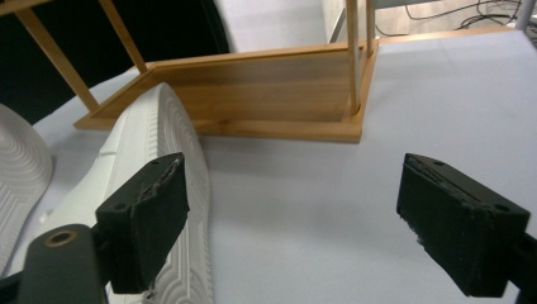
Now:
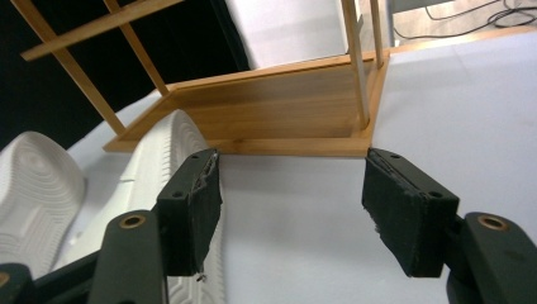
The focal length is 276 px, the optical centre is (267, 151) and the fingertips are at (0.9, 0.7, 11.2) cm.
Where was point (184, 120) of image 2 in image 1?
[170, 95]
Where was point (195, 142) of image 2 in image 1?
[181, 118]
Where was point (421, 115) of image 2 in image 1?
[409, 104]
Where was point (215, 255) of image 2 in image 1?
[203, 236]
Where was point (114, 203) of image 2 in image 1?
[93, 177]
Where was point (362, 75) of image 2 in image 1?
[357, 61]
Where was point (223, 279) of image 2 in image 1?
[210, 261]
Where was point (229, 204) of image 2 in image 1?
[215, 187]
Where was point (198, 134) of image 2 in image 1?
[183, 111]
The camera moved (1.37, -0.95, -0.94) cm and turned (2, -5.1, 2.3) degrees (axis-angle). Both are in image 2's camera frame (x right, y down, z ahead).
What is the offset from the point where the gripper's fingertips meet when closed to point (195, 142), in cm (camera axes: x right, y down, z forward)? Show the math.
In image 1: (181, 118)
Lens distortion: small
Without the rotation = (181, 118) rotated by (-2, 5.1, -2.3) degrees = (207, 131)
Parallax in x = 207 − 195 = 12 px
Pixels from centre = 207 − 267 = -60 px
Depth = (focal length × move right − pixels from centre × move ahead) / parallax = (276 × 1.37 − (-60) × (-0.94)) / 12 = (378.12 − 56.4) / 12 = 321.72 / 12 = 26.8 cm
Right of the camera = (x − centre x) × depth / focal length = (195 − 267) × 26.8 / 276 = -7.0 cm
Down from the camera = (y − centre y) × depth / focal length = (142 − 151) × 26.8 / 276 = -0.9 cm
Offset = (right, down, depth) − fingertips = (-7.0, -0.9, 26.8) − (0.9, 0.7, 11.2) = (-7.9, -1.6, 15.6) cm
If I closed now, would that point be between the fingertips? no
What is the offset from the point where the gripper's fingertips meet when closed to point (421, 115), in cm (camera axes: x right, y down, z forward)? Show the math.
In image 1: (409, 104)
Lens distortion: small
Without the rotation = (409, 104) rotated by (-2, 5.1, -2.3) degrees = (439, 105)
Parallax in x = 439 − 421 = 18 px
Pixels from centre = 439 − 267 = 172 px
Depth = (focal length × move right − pixels from centre × move ahead) / parallax = (276 × 1.37 − 172 × (-0.94)) / 18 = (378.12 − (-161.68)) / 18 = 539.8 / 18 = 30.0 cm
Right of the camera = (x − centre x) × depth / focal length = (421 − 267) × 30.0 / 276 = 16.7 cm
Down from the camera = (y − centre y) × depth / focal length = (115 − 151) × 30.0 / 276 = -3.9 cm
Offset = (right, down, depth) − fingertips = (16.7, -3.9, 30.0) − (0.9, 0.7, 11.2) = (15.8, -4.6, 18.8) cm
If I closed now, would that point be between the fingertips? no
